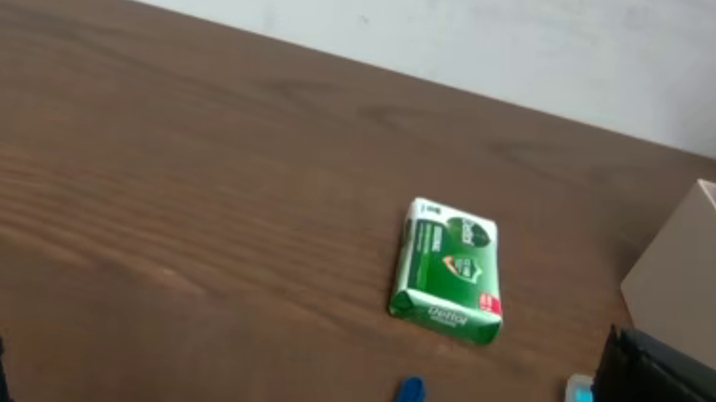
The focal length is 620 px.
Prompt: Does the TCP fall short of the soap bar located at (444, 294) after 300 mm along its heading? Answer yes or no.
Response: no

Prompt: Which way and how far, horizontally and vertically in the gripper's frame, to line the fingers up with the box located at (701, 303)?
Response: The in-plane displacement from the gripper axis to the box located at (701, 303) amounts to 21.9 cm to the right and 14.6 cm down.

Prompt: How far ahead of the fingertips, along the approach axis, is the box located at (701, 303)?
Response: Something like 18.5 cm.

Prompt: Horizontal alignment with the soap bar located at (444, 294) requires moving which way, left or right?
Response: For the soap bar located at (444, 294), it's right.

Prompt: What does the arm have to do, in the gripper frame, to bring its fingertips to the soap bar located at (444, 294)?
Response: The gripper should go 8.2 cm to the right, 14.3 cm down and 19.0 cm forward.

